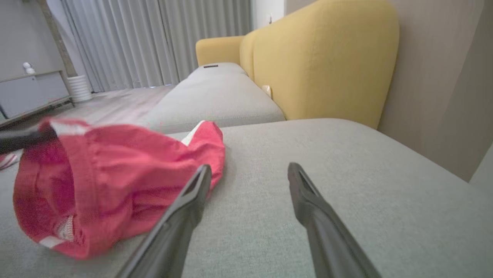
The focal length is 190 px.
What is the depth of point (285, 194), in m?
0.253
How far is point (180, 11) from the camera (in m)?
3.145
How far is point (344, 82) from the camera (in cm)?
58.4
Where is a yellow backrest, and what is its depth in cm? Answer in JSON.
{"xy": [323, 58], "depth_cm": 55.1}
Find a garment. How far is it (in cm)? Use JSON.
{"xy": [115, 182], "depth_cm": 19.0}
